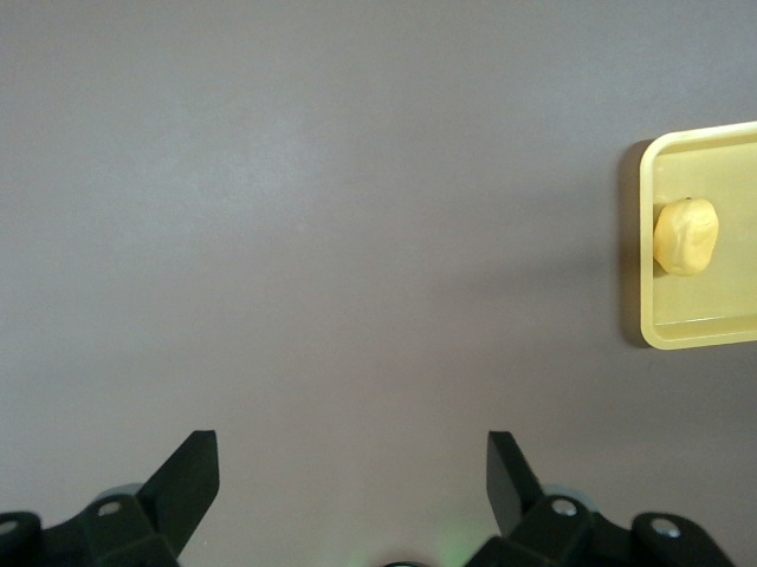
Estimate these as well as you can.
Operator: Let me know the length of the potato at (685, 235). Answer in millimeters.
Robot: My estimate is 88 mm.
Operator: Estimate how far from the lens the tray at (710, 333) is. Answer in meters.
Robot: 0.564 m, roughly.
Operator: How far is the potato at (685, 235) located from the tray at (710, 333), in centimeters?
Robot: Roughly 14.4 cm in a straight line.
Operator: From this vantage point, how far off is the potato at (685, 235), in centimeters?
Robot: Around 51.1 cm.
